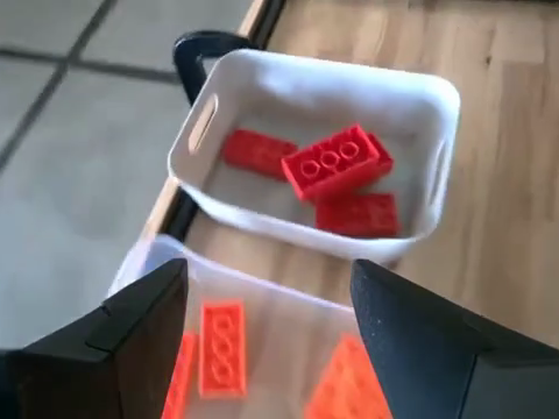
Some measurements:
Prompt: Which sideways direction is away from the white bin near (294, 98) for the gripper, left or right?
Response: left

Prompt: Which is positioned closer to the gripper's fingertips, the red two-by-four studded block near (359, 215) or the orange block near (348, 397)?
Response: the orange block

Prompt: moving the gripper 10 centimetres forward: do the fingertips end up past the white bin near (294, 98)?
Response: no

Prompt: In this image, which way should the gripper move vertically to get farther from the white bin near (294, 98)? Answer up or down.
Response: down

